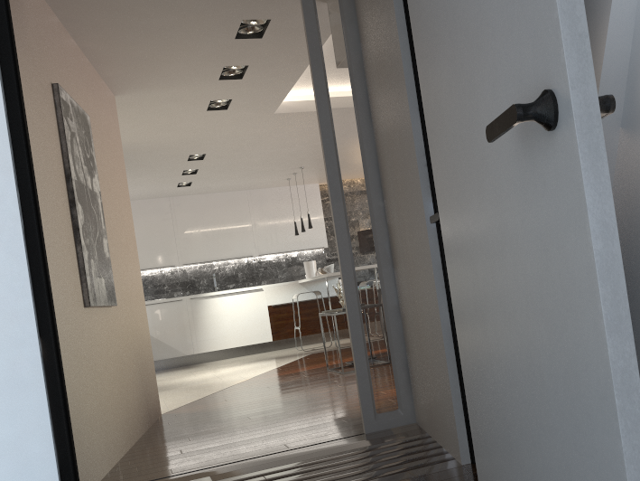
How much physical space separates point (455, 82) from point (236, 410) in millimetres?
4583

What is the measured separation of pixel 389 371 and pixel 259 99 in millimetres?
3678

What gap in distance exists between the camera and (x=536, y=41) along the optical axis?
1155mm

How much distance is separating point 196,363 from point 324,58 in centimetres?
836

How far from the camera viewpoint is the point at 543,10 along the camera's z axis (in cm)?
111

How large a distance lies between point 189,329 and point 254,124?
468cm

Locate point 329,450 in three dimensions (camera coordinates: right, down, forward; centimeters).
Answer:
(5, 100, 381)

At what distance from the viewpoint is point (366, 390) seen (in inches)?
161

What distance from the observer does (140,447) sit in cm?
490

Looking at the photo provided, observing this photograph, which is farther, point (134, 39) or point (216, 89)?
point (216, 89)

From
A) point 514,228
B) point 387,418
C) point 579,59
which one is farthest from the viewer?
point 387,418

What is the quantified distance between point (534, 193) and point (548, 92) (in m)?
0.19

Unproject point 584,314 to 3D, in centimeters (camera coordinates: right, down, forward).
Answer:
(38, 11, 110)

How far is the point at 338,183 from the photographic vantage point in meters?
4.18

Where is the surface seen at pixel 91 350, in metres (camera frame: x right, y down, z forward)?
(-1.16, 0.57, 4.33)

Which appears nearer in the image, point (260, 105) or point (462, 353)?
point (462, 353)

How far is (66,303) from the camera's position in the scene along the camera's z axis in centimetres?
396

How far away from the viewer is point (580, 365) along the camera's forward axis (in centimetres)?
114

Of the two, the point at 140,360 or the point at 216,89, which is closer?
the point at 140,360

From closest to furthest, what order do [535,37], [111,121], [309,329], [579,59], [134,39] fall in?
[579,59] < [535,37] < [134,39] < [111,121] < [309,329]

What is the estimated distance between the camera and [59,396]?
1.73m

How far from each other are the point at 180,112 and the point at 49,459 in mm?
5879

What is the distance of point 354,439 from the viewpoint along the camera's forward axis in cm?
397
